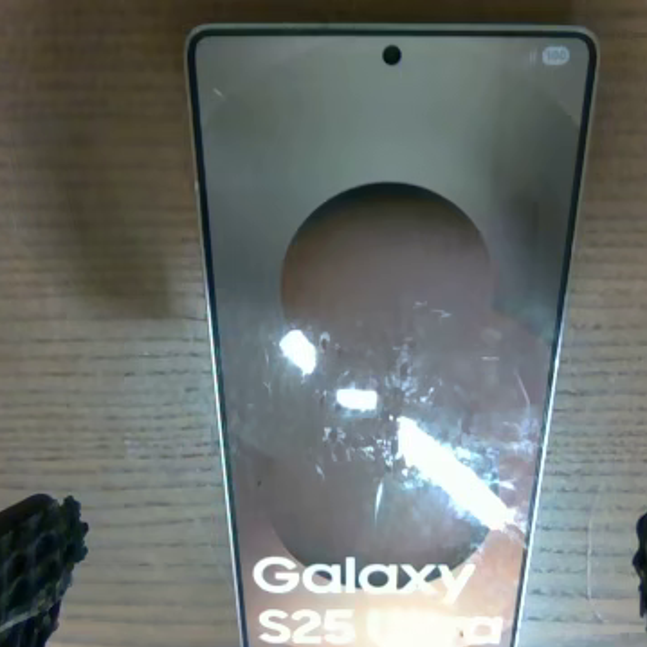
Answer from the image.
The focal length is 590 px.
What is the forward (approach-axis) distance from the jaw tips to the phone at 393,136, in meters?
Around 0.05 meters to go.
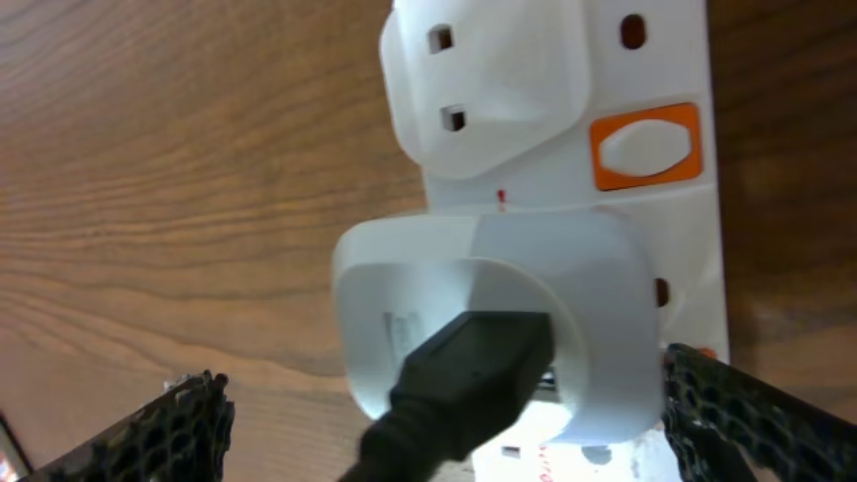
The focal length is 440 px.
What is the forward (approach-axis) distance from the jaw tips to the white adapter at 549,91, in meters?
Around 0.02 meters to go.
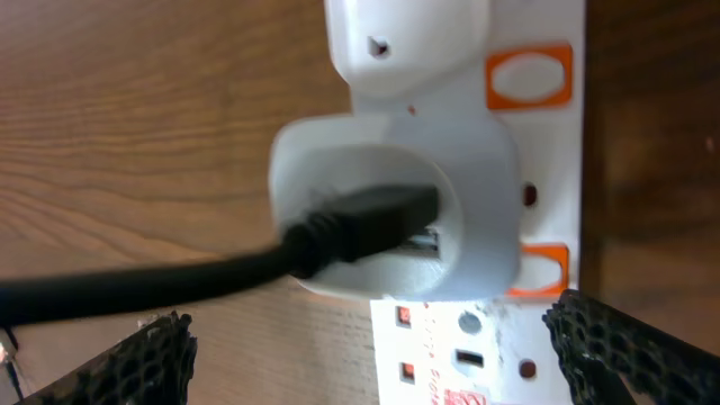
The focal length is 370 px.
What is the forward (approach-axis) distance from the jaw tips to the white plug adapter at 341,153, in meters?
Around 0.01 meters to go.
